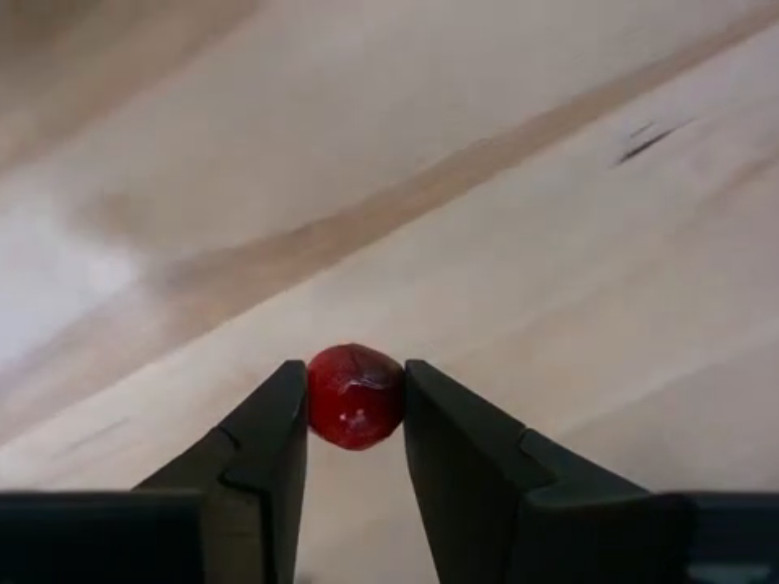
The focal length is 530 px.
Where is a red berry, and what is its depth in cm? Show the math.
Pixel: (356, 378)
Endpoints: (355, 344), (355, 450)
Size in the image = 450 - 344 = 106 px
Real size ≈ 2.1 cm
Depth = focal length · real size / size in the image = 530 · 2.1 / 106 = 10.5 cm
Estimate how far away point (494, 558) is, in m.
0.064
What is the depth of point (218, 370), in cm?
15.6
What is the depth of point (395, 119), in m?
0.128
